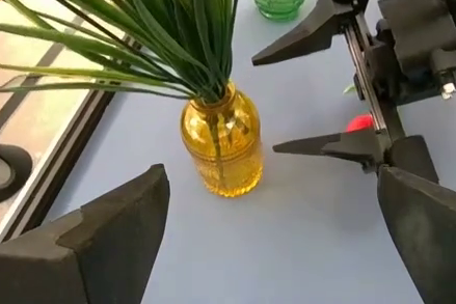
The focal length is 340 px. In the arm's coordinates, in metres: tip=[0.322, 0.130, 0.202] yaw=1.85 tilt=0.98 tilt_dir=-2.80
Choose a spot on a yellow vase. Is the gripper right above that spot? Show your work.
Yellow vase: at (219, 127)
Where the gripper would land: (282, 291)
Gap right in the image ≈ -0.037 m
Gap up in the image ≈ 0.091 m
Image right, in the arm's axes = (cos(yaw), sin(yaw)) = (cos(1.85), sin(1.85)) = (-0.276, 0.961)
Image up, in the arm's axes = (-sin(yaw), cos(yaw)) = (-0.961, -0.276)
Move = gap right * image right + gap up * image up = -0.037 * (-0.276, 0.961) + 0.091 * (-0.961, -0.276) = (-0.077, -0.061) m
Goal = tip + move = (0.322, 0.130) + (-0.077, -0.061) = (0.245, 0.069) m
Length of the move = sqrt((-0.077)^2 + (-0.061)^2) = 0.098 m
Lined up (within 0.02 m)? 0.098 >= 0.02, so no
